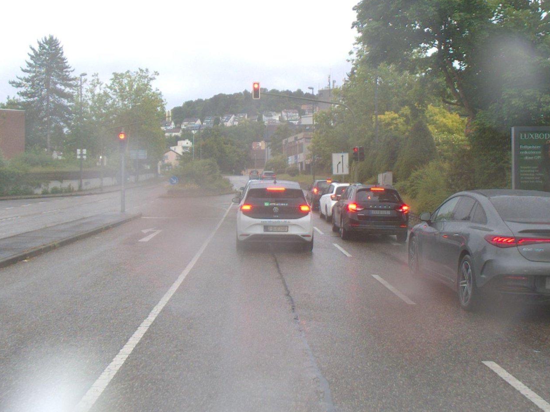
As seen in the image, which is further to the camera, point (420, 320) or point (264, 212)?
point (264, 212)

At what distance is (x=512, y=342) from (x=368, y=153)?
131ft

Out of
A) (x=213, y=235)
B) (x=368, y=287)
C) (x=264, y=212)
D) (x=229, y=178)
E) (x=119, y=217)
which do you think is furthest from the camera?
(x=229, y=178)

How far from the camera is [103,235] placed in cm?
1972

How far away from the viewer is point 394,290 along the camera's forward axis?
10.4 meters

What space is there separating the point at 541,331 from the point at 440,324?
3.67 ft

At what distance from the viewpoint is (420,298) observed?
9.90 meters

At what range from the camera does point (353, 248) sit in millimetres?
17044

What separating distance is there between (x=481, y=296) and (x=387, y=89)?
197ft

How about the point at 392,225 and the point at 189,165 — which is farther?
the point at 189,165

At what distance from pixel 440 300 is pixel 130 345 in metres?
4.76

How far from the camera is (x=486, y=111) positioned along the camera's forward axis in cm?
2478

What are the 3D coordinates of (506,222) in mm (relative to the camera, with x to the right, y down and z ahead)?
(2787, 189, 8555)

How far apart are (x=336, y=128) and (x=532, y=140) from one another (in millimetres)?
44597

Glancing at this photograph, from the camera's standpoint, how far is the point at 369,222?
18.7 meters

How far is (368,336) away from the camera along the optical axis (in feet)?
24.2

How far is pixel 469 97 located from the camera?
2473cm

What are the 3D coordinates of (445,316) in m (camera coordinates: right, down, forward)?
(2.04, 1.26, 8.52)

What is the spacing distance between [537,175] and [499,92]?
217 inches

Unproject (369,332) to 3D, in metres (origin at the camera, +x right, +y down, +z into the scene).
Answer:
(0.98, 1.26, 7.43)

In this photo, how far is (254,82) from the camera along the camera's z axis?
138 ft

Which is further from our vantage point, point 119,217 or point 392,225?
point 119,217

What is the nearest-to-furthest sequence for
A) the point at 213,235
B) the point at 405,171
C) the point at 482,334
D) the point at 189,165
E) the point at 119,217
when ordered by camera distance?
the point at 482,334
the point at 213,235
the point at 119,217
the point at 405,171
the point at 189,165
